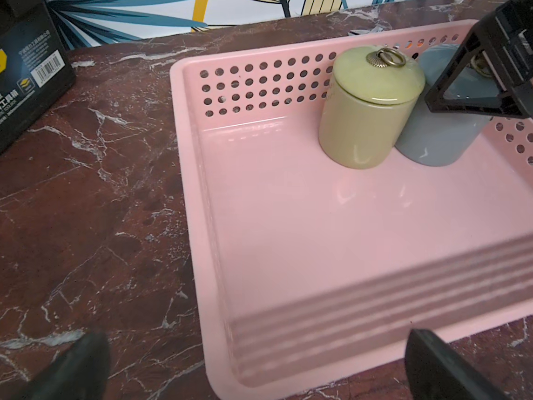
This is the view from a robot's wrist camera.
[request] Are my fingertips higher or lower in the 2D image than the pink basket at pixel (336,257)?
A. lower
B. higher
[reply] A
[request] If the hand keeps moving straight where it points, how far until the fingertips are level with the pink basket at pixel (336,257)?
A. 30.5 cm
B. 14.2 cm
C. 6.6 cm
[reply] B
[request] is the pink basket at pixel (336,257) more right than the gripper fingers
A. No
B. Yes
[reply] B
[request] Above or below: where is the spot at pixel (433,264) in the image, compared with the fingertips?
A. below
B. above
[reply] B
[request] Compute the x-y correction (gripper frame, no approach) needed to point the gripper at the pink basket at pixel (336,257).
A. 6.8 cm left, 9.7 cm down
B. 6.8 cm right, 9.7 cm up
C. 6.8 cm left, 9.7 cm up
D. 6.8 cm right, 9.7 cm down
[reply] D
